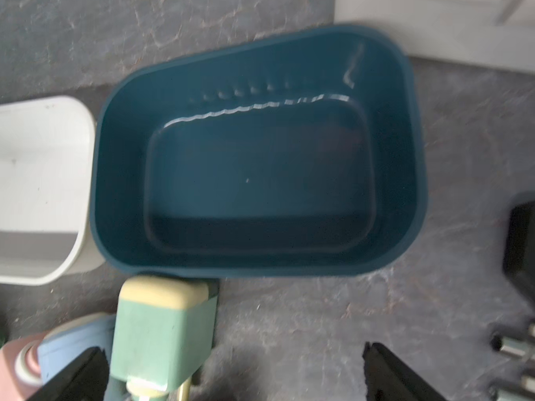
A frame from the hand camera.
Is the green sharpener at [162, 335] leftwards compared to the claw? yes
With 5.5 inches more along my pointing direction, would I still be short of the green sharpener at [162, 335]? no
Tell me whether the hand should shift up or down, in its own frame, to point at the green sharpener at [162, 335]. down
